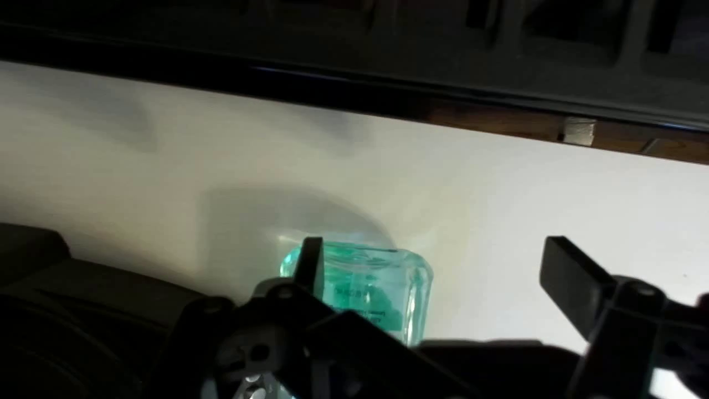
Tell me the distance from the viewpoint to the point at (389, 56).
Approx. 170mm

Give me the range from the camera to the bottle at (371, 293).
Approx. 207mm

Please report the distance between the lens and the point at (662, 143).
Approx. 208mm

